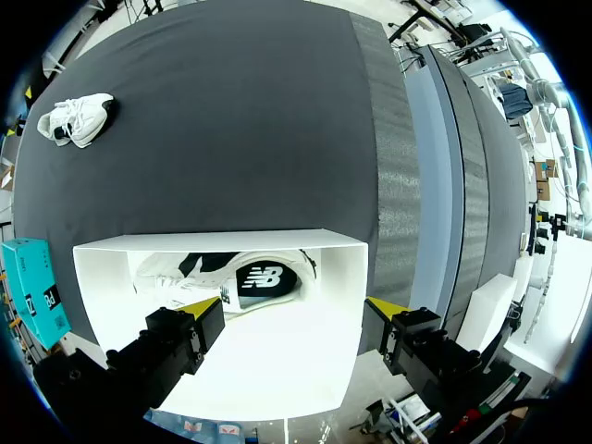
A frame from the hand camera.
How far into the scene is the spot at pixel (x=208, y=222), counting from the camera? (Unit: mm) Roughly is fine.
294
How far into the scene is the spot at pixel (x=223, y=378), counting from the camera? (Unit: mm) Roughly is fine.
297
How far into the scene is the spot at pixel (x=309, y=334), counting from the camera? (Unit: mm) Roughly is fine.
346
How far into the scene is the spot at pixel (x=419, y=223), counting from the camera? (Unit: mm) Roughly is fine.
382
How far into the scene is the spot at pixel (x=139, y=162), counting from the camera? (Unit: mm) Roughly is fine.
255
How far into the scene is the spot at pixel (x=312, y=221), counting from the camera? (Unit: mm) Roughly is fine.
327
Tell me the distance from the camera to the spot at pixel (x=280, y=369). (Unit: mm) Roughly is fine.
338
Let me check the distance from the spot at pixel (x=139, y=162) to the spot at pixel (x=309, y=334). (Unit: mm) Roughly is fine.
461
